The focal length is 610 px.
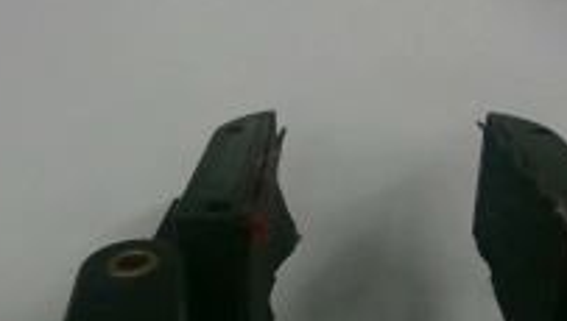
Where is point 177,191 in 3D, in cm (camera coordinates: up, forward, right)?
(-0.7, 13.4, -2.3)

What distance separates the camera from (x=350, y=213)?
0.423ft

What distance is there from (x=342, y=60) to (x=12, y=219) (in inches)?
3.31

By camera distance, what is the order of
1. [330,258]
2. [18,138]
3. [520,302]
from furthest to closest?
1. [18,138]
2. [330,258]
3. [520,302]

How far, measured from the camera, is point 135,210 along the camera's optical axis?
0.431 ft

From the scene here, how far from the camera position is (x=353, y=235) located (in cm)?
12.6

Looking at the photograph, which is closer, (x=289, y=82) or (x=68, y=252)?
(x=68, y=252)

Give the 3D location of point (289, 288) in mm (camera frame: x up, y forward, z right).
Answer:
(-25, 120, 1)

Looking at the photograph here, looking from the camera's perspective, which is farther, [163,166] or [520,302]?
[163,166]

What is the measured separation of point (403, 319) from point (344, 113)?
0.051 metres

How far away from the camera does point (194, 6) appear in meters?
0.166

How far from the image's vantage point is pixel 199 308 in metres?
0.077

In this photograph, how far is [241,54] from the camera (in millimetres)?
156

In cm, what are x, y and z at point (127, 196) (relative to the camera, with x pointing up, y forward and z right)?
(-0.8, 13.4, -3.3)

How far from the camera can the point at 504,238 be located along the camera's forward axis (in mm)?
88

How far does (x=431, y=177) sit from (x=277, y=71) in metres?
0.047

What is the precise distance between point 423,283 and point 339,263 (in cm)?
1.7

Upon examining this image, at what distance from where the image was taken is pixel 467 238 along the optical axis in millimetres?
124

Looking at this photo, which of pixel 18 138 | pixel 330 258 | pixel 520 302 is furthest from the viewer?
pixel 18 138

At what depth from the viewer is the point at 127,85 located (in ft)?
0.496

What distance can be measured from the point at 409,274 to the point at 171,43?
8.5cm

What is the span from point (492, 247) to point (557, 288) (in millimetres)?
20

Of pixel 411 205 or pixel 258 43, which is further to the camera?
pixel 258 43
